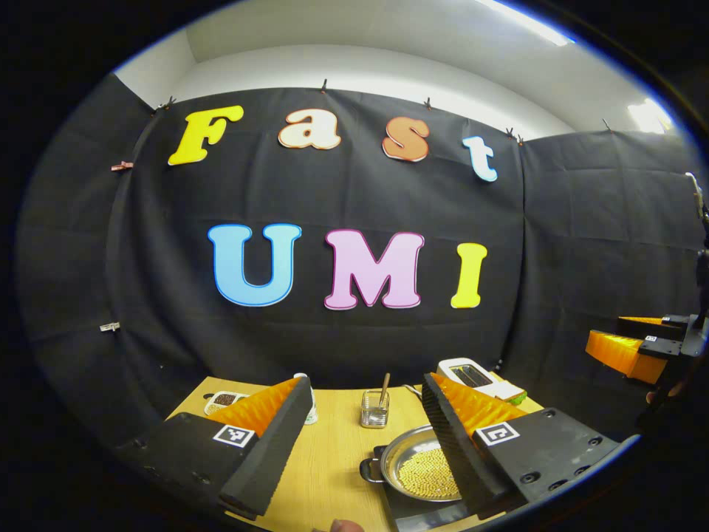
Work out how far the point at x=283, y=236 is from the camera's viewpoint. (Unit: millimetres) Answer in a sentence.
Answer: From the look of it, the point at x=283, y=236 is 735 millimeters from the camera.
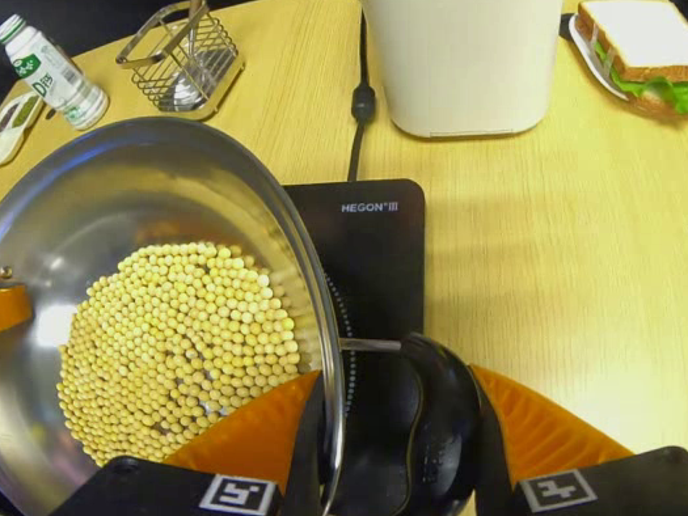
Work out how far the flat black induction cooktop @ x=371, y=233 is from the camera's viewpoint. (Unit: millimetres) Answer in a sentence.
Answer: From the look of it, the flat black induction cooktop @ x=371, y=233 is 243 millimeters from the camera.
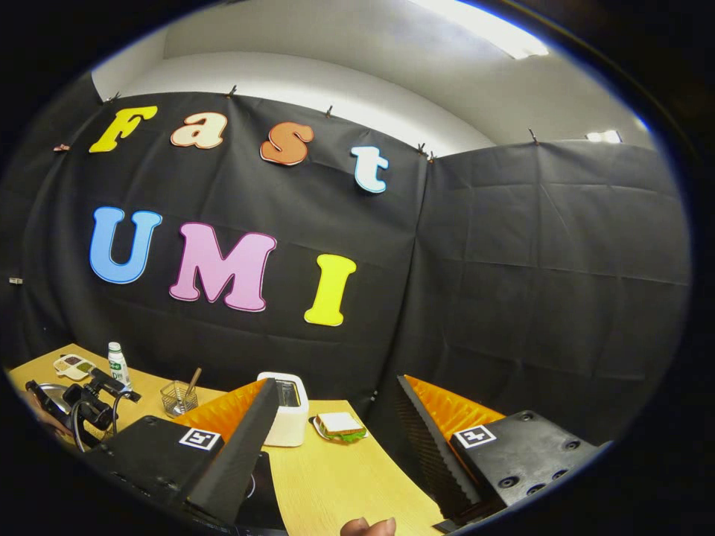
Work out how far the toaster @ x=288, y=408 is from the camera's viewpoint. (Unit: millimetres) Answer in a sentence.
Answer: From the look of it, the toaster @ x=288, y=408 is 420 millimeters from the camera.
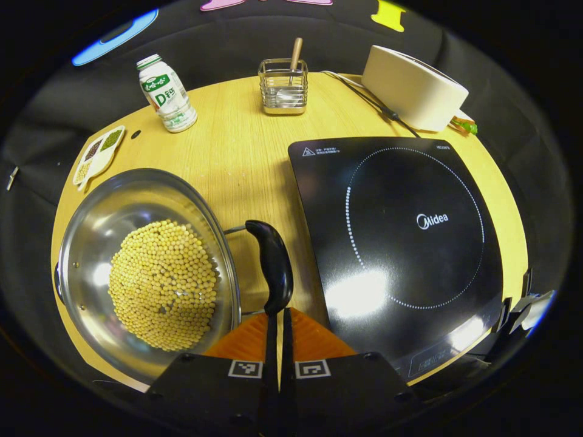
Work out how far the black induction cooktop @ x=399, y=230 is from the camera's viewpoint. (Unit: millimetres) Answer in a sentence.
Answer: From the look of it, the black induction cooktop @ x=399, y=230 is 157 millimeters from the camera.
